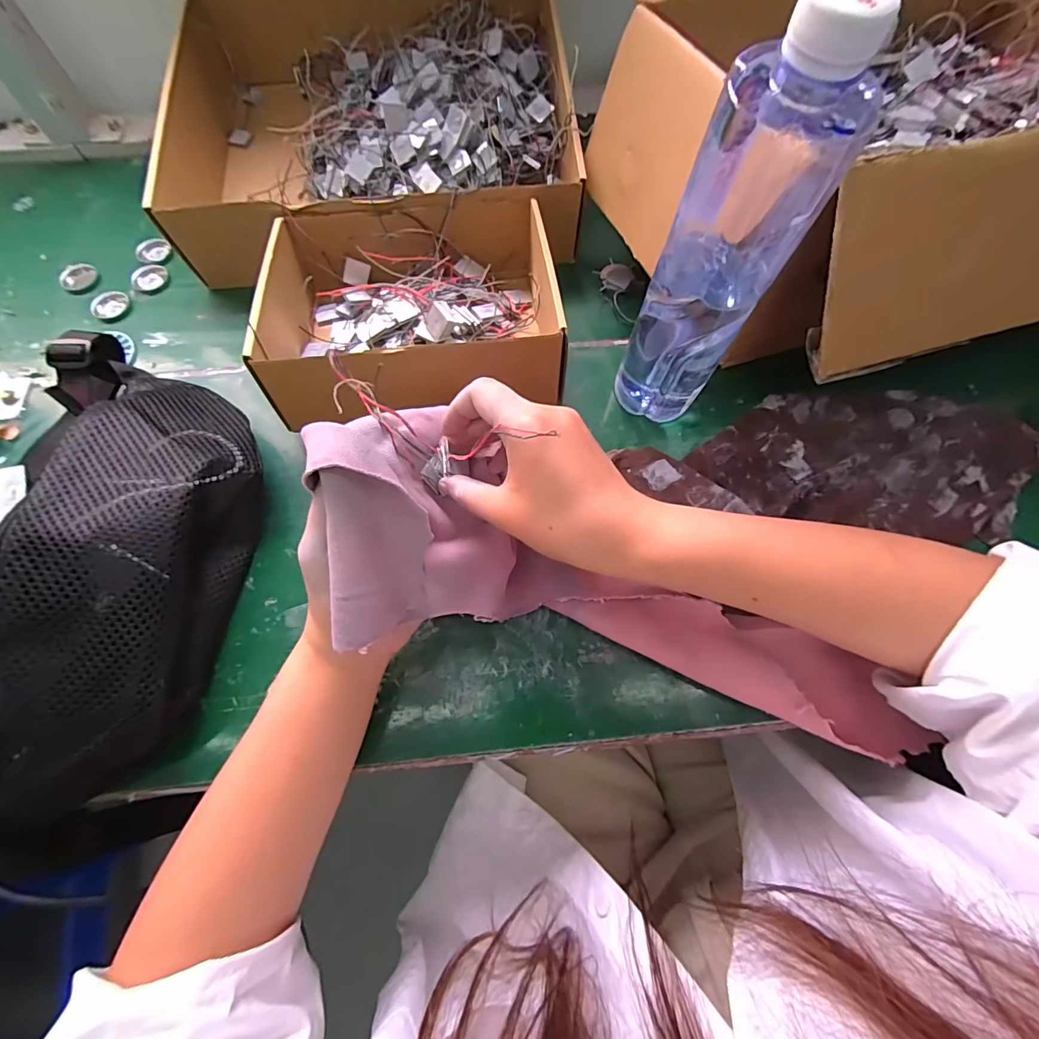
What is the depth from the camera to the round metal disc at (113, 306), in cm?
41.4
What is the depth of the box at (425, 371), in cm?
35.9
